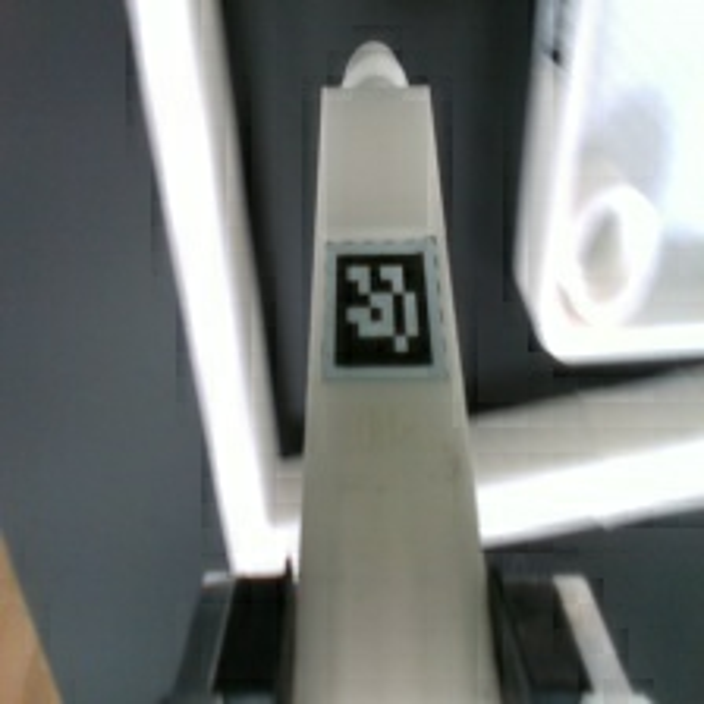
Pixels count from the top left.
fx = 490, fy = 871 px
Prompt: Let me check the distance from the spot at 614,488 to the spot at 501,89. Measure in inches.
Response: 4.5 inches

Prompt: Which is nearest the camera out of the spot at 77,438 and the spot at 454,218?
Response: The spot at 454,218

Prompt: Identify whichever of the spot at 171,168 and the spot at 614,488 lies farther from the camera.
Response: The spot at 614,488

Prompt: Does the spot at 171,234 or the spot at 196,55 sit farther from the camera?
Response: The spot at 171,234

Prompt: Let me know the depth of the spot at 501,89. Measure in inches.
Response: 8.0 inches

